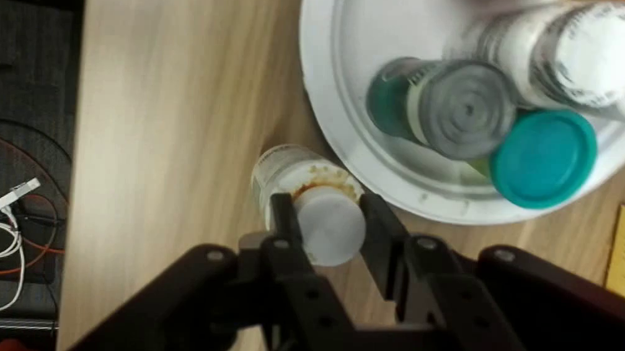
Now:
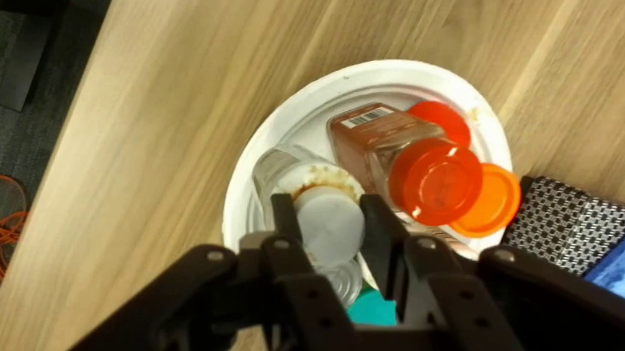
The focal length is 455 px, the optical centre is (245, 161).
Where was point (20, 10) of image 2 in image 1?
[62, 5]
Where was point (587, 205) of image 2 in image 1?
out of view
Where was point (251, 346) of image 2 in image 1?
hidden
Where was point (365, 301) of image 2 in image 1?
[519, 136]
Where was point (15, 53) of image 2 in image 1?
[72, 59]
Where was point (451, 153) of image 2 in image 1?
out of view
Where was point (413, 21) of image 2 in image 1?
out of view
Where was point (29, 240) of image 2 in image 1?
[83, 155]
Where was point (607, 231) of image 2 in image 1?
out of view
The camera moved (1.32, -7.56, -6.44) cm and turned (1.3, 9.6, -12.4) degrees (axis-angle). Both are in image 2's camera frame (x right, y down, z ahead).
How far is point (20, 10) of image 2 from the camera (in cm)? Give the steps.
Match in image 1: (62, 5)
Lens distortion: small
Corrected for the turn = (62, 5) rotated by (-1.3, -9.6, 12.4) degrees = (10, -42)
Shift in y = -42 - 10 = -52 px
Pixels from centre = -42 - 161 = -203 px
Depth = (focal length * move down - pixels from centre * move ahead) / shift = (455 * (-7.56) - (-203) * (-6.44)) / (-52) = (-3439.8 - 1307.32) / (-52) = -4747.12 / (-52) = 91.3 cm
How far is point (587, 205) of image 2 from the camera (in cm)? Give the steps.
Match in image 1: out of view, so can't triangulate
Depth by eye ≈ 30.3 cm
